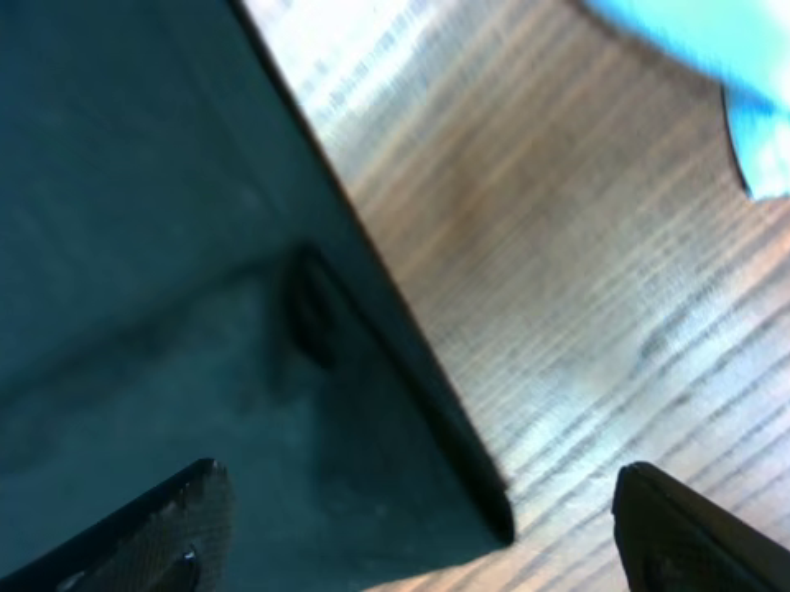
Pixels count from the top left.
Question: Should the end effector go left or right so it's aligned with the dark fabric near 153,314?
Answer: left

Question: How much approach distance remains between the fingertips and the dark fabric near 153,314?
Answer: around 66 millimetres

